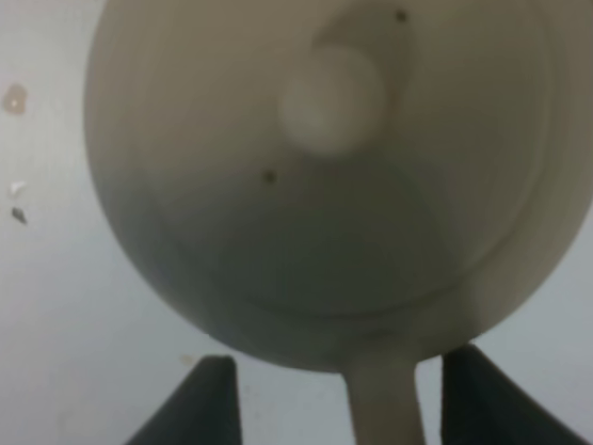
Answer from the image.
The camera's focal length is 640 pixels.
distance from camera to the spot at pixel <81, 440> (cm) ... 21
the spot at pixel <44, 284>/the spot at pixel <460, 436> farther from lens ... spot at pixel <44, 284>
which farther the spot at pixel <455, 438> or the spot at pixel <332, 395> ... spot at pixel <332, 395>
